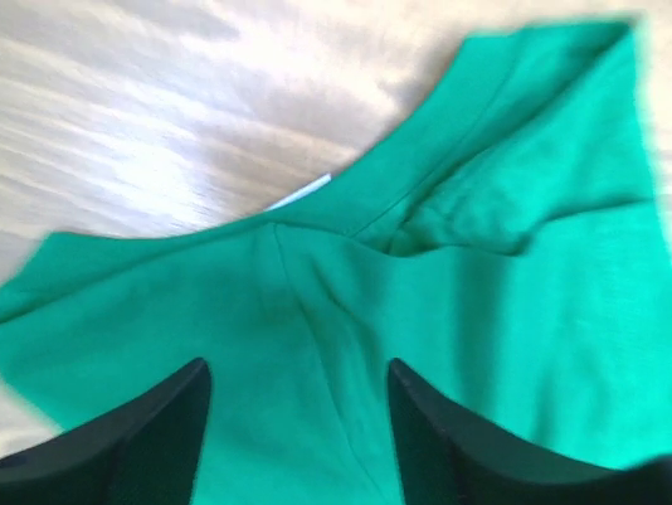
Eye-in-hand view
Am I to the right of the green cloth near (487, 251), meaning I should slide left? Answer yes or no.
Answer: no
How far is the green cloth in front of your fingers, counting only the direction they point in centimetres? Leave out the unit.
Answer: 5.9
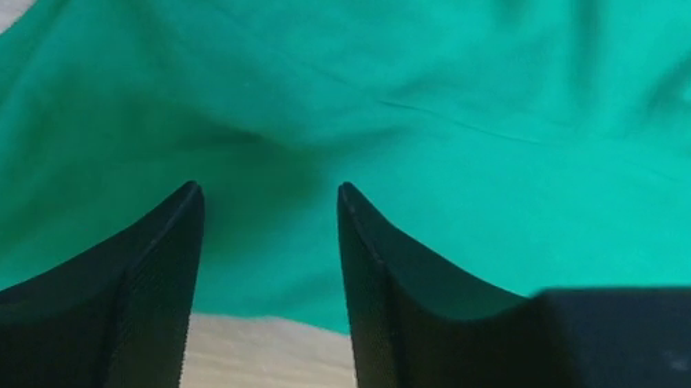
Am I to the right of the green cloth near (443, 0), meaning I should slide left? Answer yes or no.
Answer: no
How far is the green cloth in front of your fingers, counting only the direction they point in centimetres? Leave out the unit.
Answer: 5.2
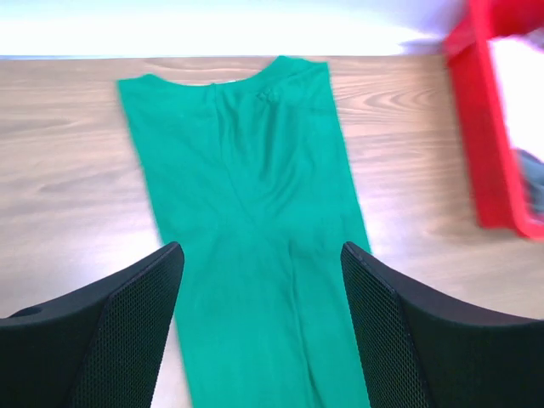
Am I to the right of the green cloth near (244, 159), meaning I should slide left? Answer yes or no.
Answer: yes
How far is the green cloth near (244, 159) in front of your fingers, counting only the direction they point in centimetres? Leave out the unit.
Answer: 20.6
